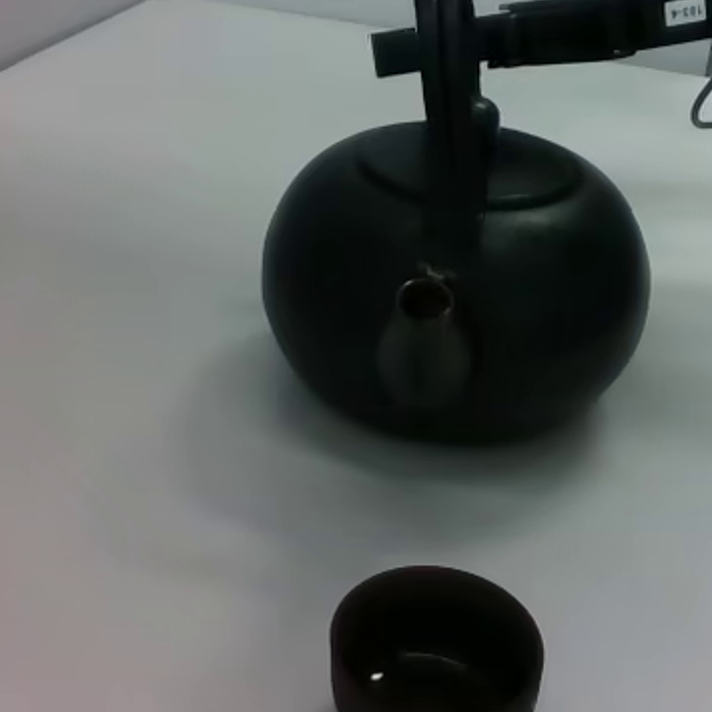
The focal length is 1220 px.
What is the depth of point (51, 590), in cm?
34.1
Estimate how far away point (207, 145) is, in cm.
64.3
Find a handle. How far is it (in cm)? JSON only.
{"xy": [442, 43], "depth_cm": 36.3}
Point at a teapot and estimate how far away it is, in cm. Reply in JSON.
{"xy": [452, 295], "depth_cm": 36.3}
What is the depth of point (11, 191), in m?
0.57
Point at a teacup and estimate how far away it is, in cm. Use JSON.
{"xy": [438, 648], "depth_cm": 31.7}
